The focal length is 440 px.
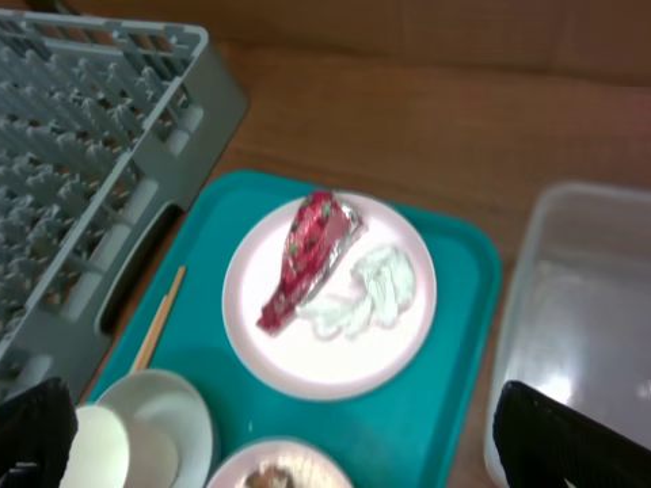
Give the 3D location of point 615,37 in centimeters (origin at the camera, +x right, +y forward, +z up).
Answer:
(24.9, 40.3, 17.9)

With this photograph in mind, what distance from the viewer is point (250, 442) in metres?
0.357

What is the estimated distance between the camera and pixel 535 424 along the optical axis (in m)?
0.084

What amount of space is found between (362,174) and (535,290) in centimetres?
18.9

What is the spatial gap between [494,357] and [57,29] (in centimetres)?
65.0

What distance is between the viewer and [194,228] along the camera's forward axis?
45.6 centimetres

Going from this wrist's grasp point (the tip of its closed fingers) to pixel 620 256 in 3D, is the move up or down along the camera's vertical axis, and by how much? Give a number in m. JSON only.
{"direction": "up", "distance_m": 0.025}

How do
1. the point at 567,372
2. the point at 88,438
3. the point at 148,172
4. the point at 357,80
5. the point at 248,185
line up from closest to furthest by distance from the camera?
the point at 88,438
the point at 567,372
the point at 148,172
the point at 248,185
the point at 357,80

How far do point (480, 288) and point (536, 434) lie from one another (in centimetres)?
30.0

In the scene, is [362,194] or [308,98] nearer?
[362,194]

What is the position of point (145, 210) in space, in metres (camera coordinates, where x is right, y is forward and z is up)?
(-0.181, 0.428, 0.033)

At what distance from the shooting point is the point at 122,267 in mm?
419

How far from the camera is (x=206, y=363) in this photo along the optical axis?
1.296 ft

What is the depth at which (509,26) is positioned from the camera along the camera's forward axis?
427mm

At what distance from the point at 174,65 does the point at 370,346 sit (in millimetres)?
387

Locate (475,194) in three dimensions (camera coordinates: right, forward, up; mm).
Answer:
(135, 416, 45)

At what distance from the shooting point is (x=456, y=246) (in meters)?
0.394

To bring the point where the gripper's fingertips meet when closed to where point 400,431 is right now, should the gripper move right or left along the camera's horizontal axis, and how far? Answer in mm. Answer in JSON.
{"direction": "right", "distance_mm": 66}

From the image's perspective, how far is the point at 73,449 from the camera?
0.295 metres

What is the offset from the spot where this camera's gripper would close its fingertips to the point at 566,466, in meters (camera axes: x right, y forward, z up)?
(0.049, -0.018, -0.003)

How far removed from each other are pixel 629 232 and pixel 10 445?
1.154 ft

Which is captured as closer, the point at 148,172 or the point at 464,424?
the point at 464,424

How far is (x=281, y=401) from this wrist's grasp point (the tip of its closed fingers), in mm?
291

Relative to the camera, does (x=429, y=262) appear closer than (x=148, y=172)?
Yes

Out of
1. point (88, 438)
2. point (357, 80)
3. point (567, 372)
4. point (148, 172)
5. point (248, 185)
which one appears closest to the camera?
point (88, 438)

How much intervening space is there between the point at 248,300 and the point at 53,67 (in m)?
0.442

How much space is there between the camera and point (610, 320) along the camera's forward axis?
0.343 m
